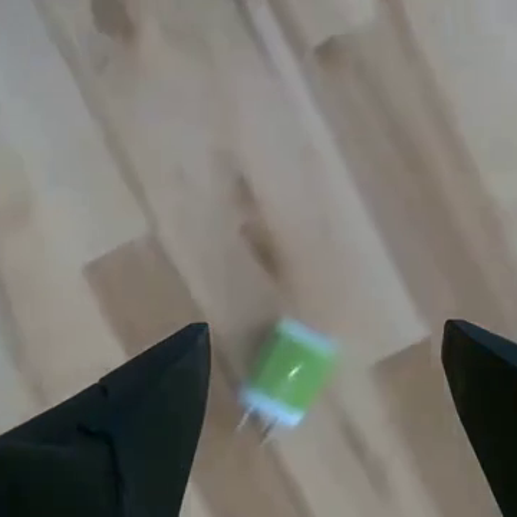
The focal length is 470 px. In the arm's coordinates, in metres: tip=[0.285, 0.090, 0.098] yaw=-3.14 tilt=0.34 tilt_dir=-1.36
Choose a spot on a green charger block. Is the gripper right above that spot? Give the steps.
Green charger block: pixel (297, 358)
Spot straight below the gripper: (333, 294)
Gap right in the picture ≈ -0.015 m
Gap up in the picture ≈ -0.023 m
Picture right, in the arm's axes = (cos(yaw), sin(yaw)) = (cos(-3.14), sin(-3.14)) = (-1.000, -0.002)
Picture up, in the arm's axes = (-sin(yaw), cos(yaw)) = (0.002, -1.000)
Move = gap right * picture right + gap up * picture up = -0.015 * (-1.000, -0.002) + (-0.023) * (0.002, -1.000) = (0.015, 0.023) m
New position = tip + move = (0.285, 0.090) + (0.015, 0.023) = (0.300, 0.113) m
Distance to move = sqrt(0.015^2 + 0.023^2) = 0.027 m
Lined up (within 0.02 m)? 0.027 >= 0.02, so no
